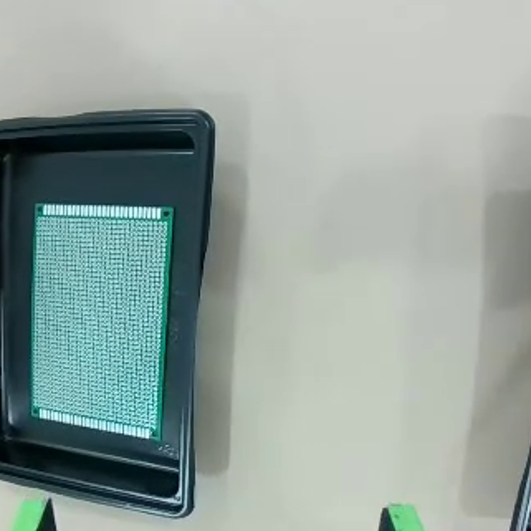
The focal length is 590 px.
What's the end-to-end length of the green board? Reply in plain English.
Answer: I'd put the green board at 119 mm.
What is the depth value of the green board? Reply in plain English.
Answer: Roughly 304 mm from the viewpoint.
